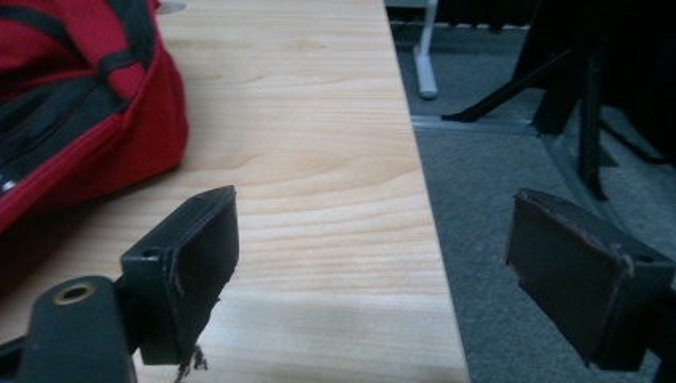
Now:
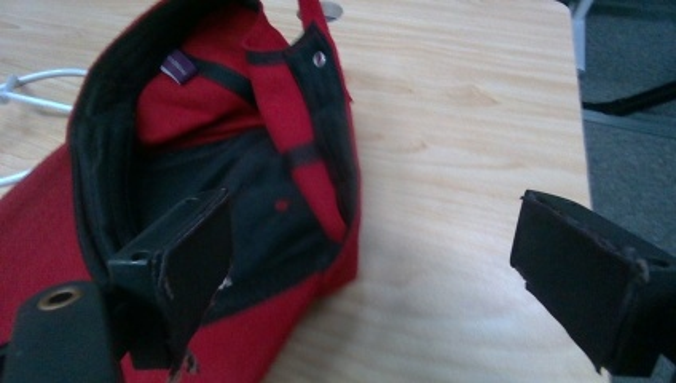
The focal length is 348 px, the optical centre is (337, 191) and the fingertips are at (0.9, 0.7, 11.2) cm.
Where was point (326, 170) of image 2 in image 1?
[143, 67]
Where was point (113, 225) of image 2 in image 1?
out of view
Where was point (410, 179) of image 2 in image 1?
[247, 98]
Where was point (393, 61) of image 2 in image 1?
[232, 31]
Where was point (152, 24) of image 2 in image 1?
out of view
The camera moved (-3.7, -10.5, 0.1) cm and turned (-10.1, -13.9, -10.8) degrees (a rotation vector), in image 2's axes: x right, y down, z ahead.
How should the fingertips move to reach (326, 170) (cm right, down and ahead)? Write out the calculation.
In image 1: (143, 67)
Lens distortion: small
Corrected for the turn = (143, 67) rotated by (10.1, 13.9, 10.8) degrees = (261, -19)
Disparity in y = -19 − 170 = -189 px
Pixels from centre = -19 − 191 = -210 px
Depth = (focal length × move down − pixels from centre × move ahead) ÷ disparity = (348 × (-10.5) − (-210) × 0.1) ÷ (-189) = (-3654 − (-21)) ÷ (-189) = -3633 ÷ (-189) = 19.2 cm
Right of the camera = (x − centre x) × depth ÷ focal length = (326 − 337) × 19.2 ÷ 348 = -0.6 cm
Down from the camera = (y − centre y) × depth ÷ focal length = (170 − 191) × 19.2 ÷ 348 = -1.2 cm
Offset = (right, down, depth) − fingertips = (-0.6, -1.2, 19.2) − (0.9, 0.7, 11.2) = (-1.5, -1.9, 8.0) cm
Between the fingers? no
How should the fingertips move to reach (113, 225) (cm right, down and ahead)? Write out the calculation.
In image 1: out of view, so can't triangulate
Depth ≈ 19.7 cm
Right of the camera = (x − centre x) × depth ÷ focal length = (113 − 337) × 19.7 ÷ 348 = -12.7 cm
Down from the camera = (y − centre y) × depth ÷ focal length = (225 − 191) × 19.7 ÷ 348 = 1.9 cm
Offset = (right, down, depth) − fingertips = (-12.7, 1.9, 19.7) − (0.9, 0.7, 11.2) = (-13.6, 1.2, 8.5) cm
Between the fingers? no
